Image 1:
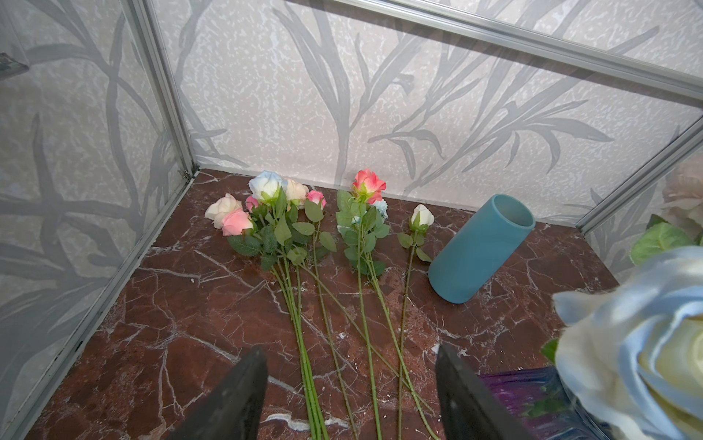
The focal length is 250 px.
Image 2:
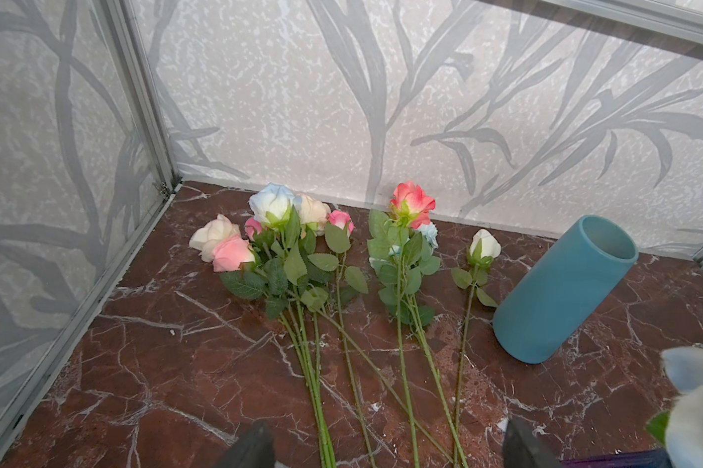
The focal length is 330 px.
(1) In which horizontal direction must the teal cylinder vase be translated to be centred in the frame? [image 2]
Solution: left
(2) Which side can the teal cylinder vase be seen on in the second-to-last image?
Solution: right
